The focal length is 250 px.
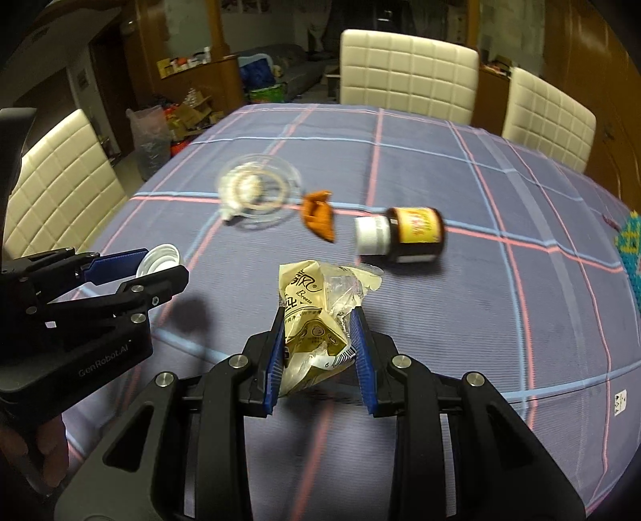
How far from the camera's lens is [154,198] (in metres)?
0.290

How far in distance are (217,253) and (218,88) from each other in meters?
2.296

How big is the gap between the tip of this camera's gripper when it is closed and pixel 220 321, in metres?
0.091

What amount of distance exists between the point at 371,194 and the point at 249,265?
15.0 cm

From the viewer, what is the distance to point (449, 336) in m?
0.158

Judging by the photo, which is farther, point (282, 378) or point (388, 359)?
point (282, 378)

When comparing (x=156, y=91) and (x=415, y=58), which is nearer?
(x=415, y=58)

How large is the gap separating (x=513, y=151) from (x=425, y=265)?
0.432 m

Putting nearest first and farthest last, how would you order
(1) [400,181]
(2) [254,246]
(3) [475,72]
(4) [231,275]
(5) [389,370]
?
(5) [389,370] < (4) [231,275] < (2) [254,246] < (1) [400,181] < (3) [475,72]

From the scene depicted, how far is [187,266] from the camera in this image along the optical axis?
20.9 centimetres

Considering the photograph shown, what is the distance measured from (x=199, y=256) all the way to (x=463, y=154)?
1.344 ft

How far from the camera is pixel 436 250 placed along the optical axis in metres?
0.172

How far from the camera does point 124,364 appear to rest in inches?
2.57

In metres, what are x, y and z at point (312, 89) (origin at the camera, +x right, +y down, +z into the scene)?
(-0.126, -2.726, 3.355)

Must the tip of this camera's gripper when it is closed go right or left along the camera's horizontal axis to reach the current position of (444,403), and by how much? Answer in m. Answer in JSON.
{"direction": "right", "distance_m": 0.037}

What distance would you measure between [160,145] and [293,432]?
2.432 meters

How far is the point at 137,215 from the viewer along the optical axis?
27.0cm

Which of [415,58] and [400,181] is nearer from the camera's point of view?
[400,181]

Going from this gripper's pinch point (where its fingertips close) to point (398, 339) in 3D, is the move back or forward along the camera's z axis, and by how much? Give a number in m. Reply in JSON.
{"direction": "forward", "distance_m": 0.031}

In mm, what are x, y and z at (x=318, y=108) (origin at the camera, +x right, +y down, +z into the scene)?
(-4, -324, 470)

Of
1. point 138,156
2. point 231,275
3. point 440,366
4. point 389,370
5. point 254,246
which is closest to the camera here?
point 389,370

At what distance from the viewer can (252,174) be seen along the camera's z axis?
0.259 metres

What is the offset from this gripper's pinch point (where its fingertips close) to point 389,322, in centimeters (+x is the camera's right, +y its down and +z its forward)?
(4.9, 1.0, 4.1)

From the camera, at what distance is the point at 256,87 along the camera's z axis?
2.159 m

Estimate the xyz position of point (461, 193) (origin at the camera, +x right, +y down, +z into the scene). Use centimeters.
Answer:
(17.6, -7.9, 26.5)

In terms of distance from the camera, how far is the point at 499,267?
0.633 feet

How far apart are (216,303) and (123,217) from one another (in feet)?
0.783
